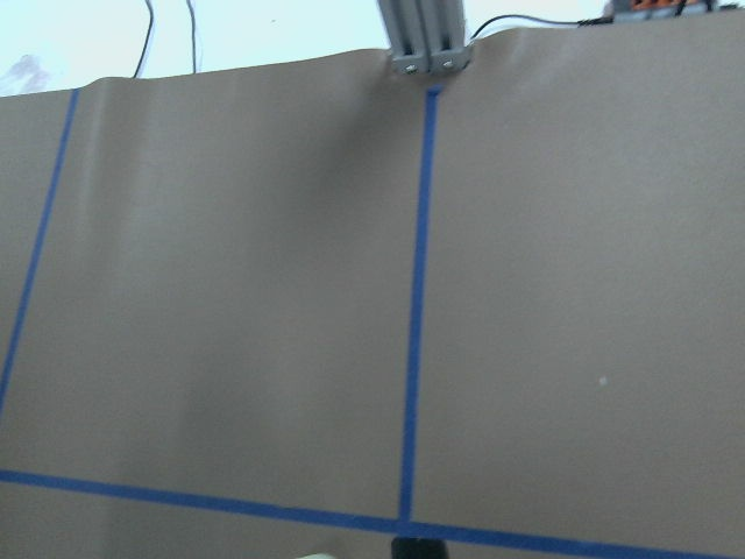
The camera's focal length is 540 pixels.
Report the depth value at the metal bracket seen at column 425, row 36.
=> Estimated at 442 mm.
